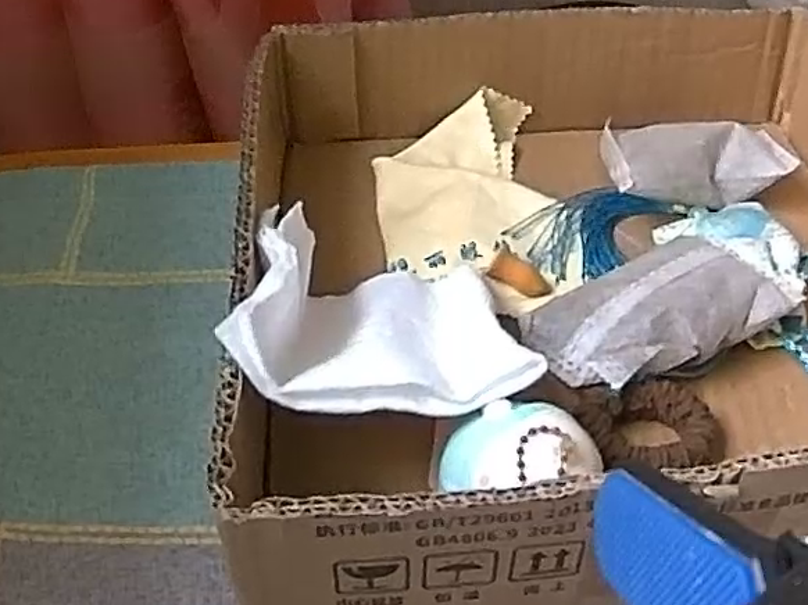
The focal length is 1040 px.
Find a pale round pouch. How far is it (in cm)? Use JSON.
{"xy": [515, 446], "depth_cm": 27.2}
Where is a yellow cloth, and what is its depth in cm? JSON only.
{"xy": [447, 182], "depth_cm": 41.3}
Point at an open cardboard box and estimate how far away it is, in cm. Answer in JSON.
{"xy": [481, 569], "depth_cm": 26.2}
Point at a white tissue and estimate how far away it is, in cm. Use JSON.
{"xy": [367, 337], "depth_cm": 31.5}
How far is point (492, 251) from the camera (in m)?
0.386
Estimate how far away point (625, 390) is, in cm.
32.1
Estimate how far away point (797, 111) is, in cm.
42.8
